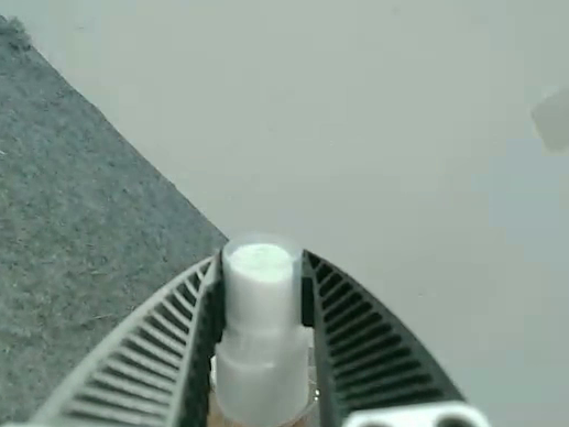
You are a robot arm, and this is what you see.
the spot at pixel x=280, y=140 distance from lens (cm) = 53.5
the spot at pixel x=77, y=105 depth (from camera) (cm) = 51.2
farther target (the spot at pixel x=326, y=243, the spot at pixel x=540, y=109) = spot at pixel x=326, y=243
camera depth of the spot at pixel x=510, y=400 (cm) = 69.0
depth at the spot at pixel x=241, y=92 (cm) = 51.3
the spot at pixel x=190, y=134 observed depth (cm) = 54.0
